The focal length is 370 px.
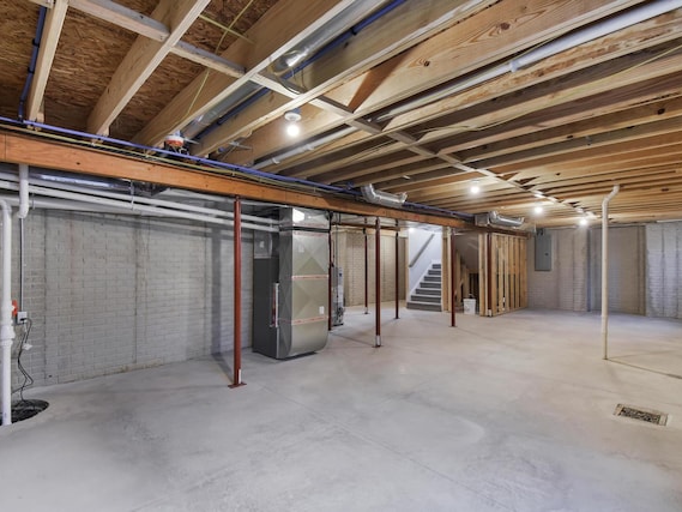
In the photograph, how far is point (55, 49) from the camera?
1749mm

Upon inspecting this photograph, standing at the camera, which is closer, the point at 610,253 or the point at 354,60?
the point at 354,60

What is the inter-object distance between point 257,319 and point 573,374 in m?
3.94

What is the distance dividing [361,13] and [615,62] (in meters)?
1.43

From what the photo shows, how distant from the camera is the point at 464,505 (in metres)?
1.98

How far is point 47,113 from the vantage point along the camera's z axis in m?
2.71

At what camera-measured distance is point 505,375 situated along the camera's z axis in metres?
4.18

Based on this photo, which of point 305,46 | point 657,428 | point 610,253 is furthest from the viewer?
point 610,253

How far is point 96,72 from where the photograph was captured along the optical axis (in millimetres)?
2147

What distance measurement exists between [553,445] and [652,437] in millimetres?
826

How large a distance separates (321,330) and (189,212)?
2298mm

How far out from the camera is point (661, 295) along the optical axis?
8.65 metres

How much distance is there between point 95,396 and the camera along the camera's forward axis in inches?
132

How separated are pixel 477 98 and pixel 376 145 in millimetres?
1144

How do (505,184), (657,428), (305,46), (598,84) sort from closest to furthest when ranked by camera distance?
(305,46) < (598,84) < (657,428) < (505,184)

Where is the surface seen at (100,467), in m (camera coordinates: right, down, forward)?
(-1.52, 1.33, 2.23)

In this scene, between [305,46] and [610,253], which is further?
[610,253]

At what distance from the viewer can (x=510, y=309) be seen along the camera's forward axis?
30.3 ft

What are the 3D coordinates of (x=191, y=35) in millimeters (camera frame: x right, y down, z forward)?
(-756, -1109, 1804)

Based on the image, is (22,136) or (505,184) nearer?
(22,136)

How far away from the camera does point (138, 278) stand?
4203 mm

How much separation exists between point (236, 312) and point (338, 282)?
3.58 meters

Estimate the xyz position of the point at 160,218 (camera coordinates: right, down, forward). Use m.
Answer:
(-2.23, -0.46, 4.38)
